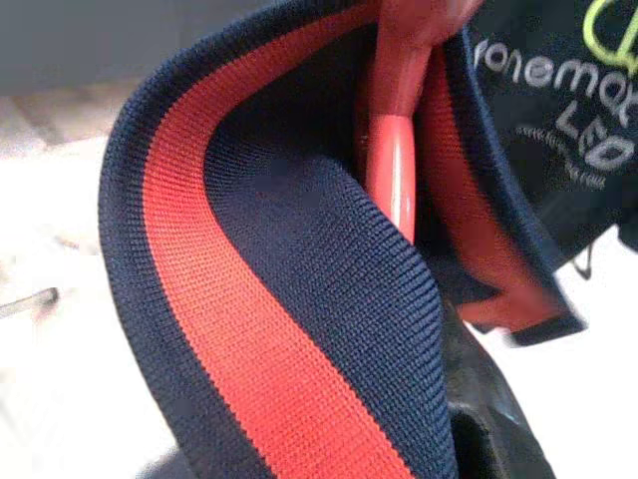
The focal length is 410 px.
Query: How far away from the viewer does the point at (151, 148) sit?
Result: 6.7 cm
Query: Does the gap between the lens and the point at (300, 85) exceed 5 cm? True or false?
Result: true
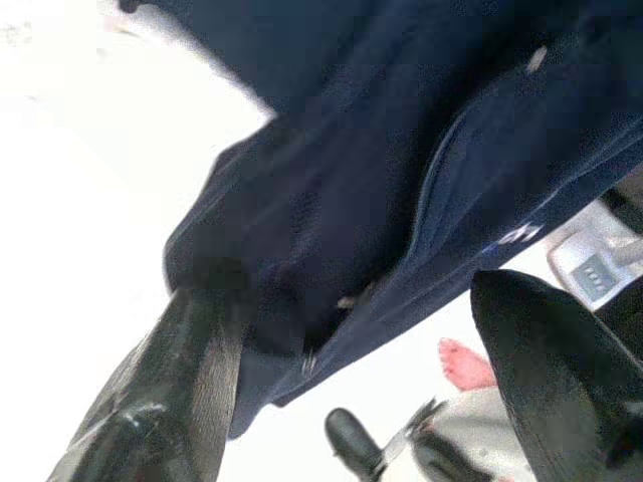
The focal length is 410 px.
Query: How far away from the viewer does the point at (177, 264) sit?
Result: 9.5 cm
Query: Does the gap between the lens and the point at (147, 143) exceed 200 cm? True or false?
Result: false
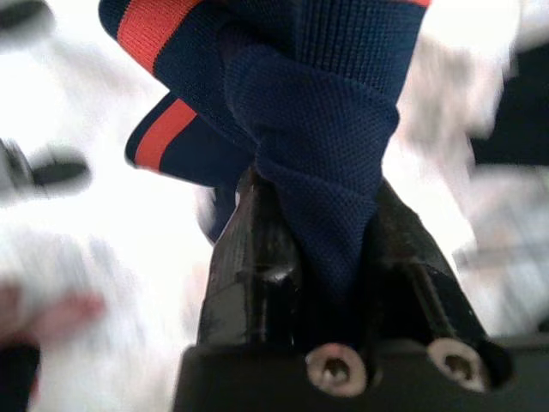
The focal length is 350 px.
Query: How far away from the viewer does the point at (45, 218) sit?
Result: 69.0 cm
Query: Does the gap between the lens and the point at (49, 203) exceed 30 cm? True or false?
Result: true
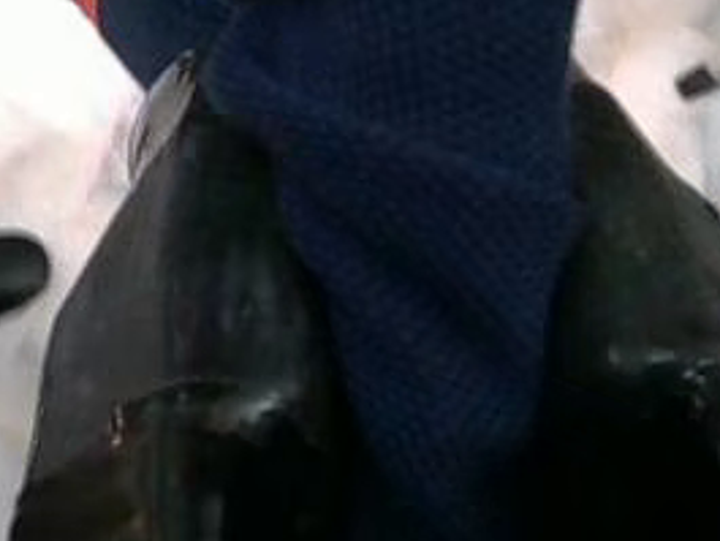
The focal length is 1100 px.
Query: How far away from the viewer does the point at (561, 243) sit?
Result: 6.2 cm
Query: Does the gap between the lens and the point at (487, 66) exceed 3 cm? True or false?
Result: true
